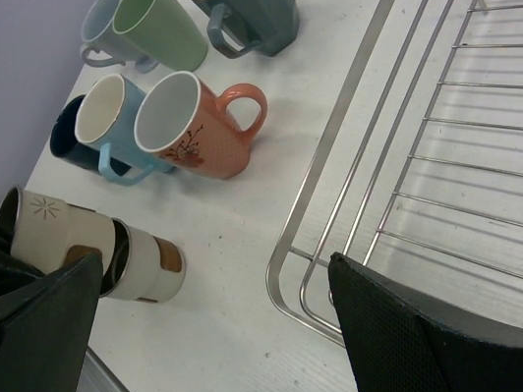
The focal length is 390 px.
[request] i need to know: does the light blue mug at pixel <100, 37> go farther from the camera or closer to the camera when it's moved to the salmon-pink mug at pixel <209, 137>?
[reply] closer
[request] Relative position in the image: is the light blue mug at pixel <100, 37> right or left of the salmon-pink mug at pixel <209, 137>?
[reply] left
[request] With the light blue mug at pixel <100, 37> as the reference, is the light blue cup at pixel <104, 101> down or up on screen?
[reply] down
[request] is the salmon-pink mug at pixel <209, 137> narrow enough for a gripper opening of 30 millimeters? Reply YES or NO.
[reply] NO
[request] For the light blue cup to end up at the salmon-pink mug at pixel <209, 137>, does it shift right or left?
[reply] right
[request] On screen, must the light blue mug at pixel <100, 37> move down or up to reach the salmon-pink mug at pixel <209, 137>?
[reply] down
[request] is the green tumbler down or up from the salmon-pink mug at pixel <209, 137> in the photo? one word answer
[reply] up
